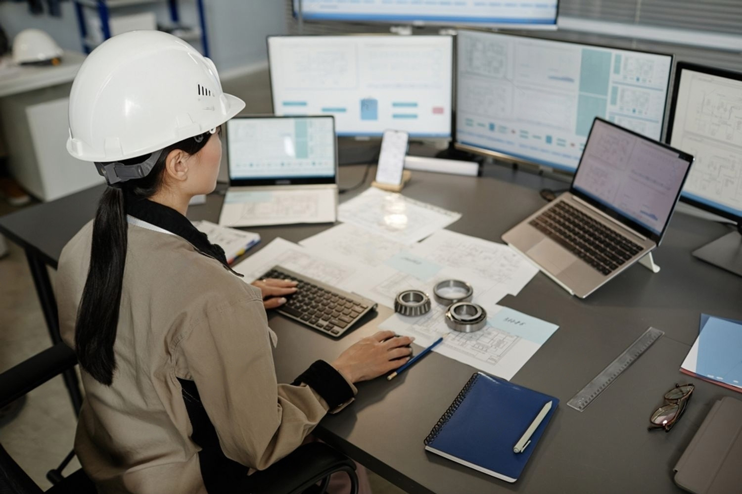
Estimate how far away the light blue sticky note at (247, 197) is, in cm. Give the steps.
Opposite edges: (225, 196), (271, 196)
Real span parallel to the image plane: about 13.9 cm
Span in the image = 271 - 225 = 46 px
Focal length: about 660 px
Distance = focal length * real span / span in the image = 660 * 13.9 / 46 = 199.4 cm
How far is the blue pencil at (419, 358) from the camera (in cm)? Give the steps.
Opposite edges: (387, 379), (444, 338)
Real span parallel to the image plane: about 14.1 cm
Span in the image = sqrt((444 - 387)^2 + (379 - 338)^2) = 70 px
Distance = focal length * real span / span in the image = 660 * 14.1 / 70 = 132.9 cm
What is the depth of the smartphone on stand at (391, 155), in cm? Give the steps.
Opposite edges: (399, 130), (389, 188)
Real span parallel to the image plane: about 18.4 cm
Span in the image = sqrt((399 - 389)^2 + (188 - 130)^2) = 59 px
Distance = focal length * real span / span in the image = 660 * 18.4 / 59 = 205.8 cm
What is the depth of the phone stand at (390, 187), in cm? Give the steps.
Opposite edges: (371, 186), (411, 173)
Real span parallel to the image plane: about 13.1 cm
Span in the image = sqrt((411 - 371)^2 + (186 - 173)^2) = 42 px
Distance = focal length * real span / span in the image = 660 * 13.1 / 42 = 205.9 cm
